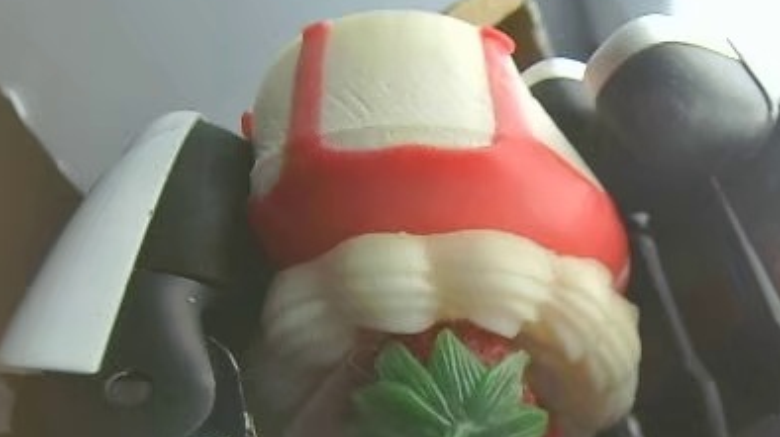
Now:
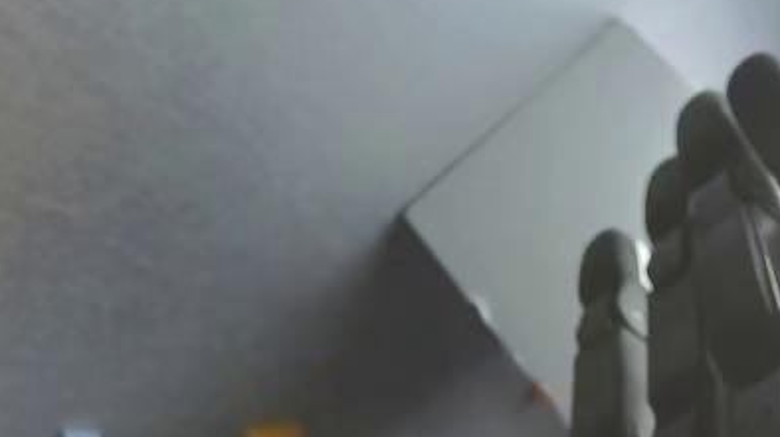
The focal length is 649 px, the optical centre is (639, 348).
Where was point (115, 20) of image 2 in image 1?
out of view
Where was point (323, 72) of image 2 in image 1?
out of view
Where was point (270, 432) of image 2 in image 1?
out of view
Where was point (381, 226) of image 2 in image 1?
out of view
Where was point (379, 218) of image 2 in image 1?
out of view
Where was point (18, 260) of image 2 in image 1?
out of view
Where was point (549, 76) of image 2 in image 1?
out of view
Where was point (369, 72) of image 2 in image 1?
out of view
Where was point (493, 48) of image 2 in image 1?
out of view
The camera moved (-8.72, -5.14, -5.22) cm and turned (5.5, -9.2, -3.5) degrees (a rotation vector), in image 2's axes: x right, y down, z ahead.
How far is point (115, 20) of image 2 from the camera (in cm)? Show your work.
Match in image 1: out of view, so can't triangulate
Depth by eye ≈ 18.8 cm
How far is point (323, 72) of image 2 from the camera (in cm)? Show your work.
Match in image 1: out of view, so can't triangulate
Depth by eye ≈ 24.2 cm
